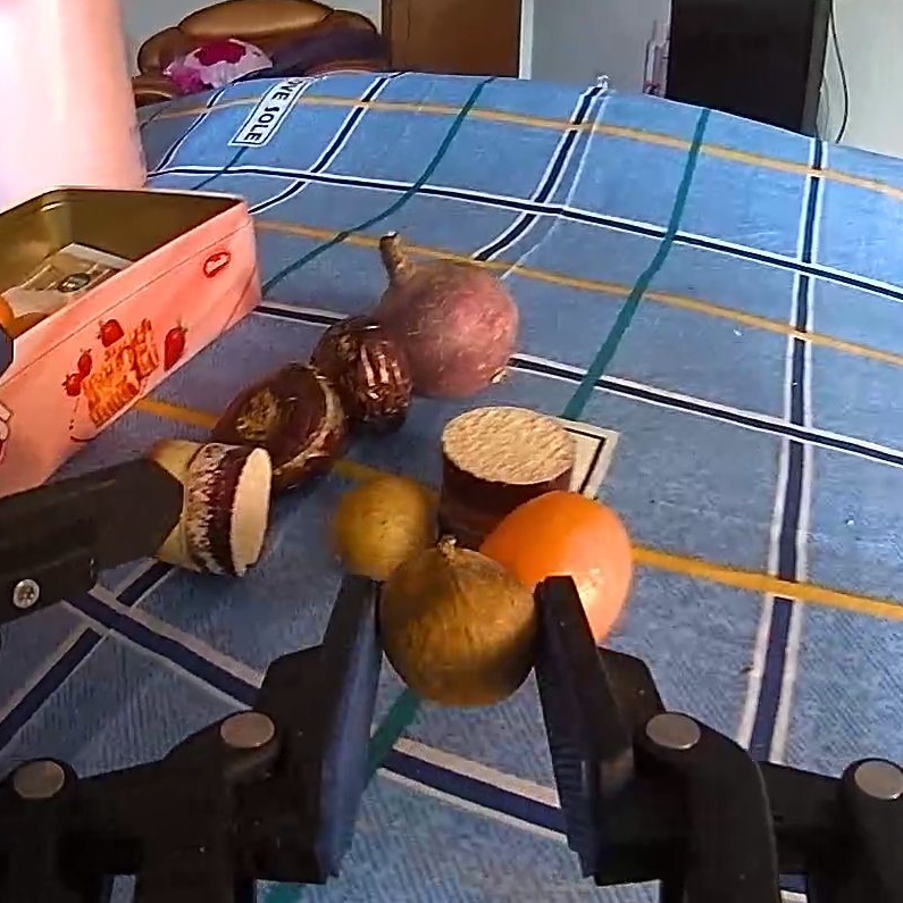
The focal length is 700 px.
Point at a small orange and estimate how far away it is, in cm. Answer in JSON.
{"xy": [559, 534], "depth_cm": 14.5}
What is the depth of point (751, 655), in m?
0.15
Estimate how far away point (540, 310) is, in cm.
29.5
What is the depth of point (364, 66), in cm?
322.7
